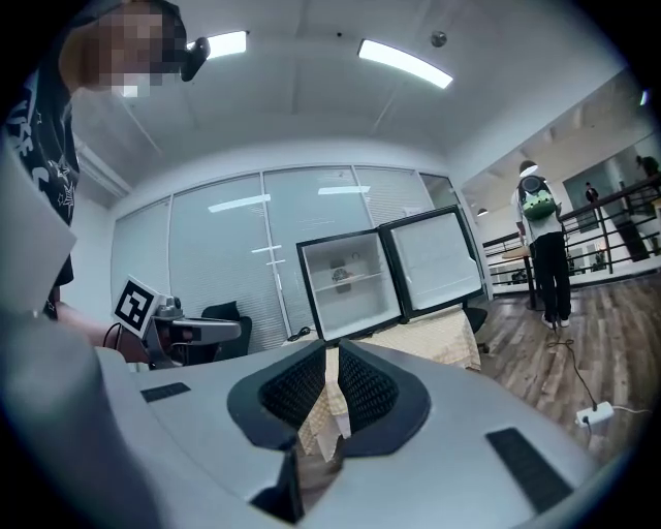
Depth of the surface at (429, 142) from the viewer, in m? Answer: 2.37
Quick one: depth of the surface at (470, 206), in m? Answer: 2.22
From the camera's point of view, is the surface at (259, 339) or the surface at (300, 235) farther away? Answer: surface at (300, 235)
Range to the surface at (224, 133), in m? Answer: 1.50
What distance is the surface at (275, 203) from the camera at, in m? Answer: 1.51
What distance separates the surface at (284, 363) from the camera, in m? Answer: 0.07
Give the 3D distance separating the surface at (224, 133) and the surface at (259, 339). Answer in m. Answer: 2.58
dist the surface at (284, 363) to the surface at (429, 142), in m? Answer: 3.96
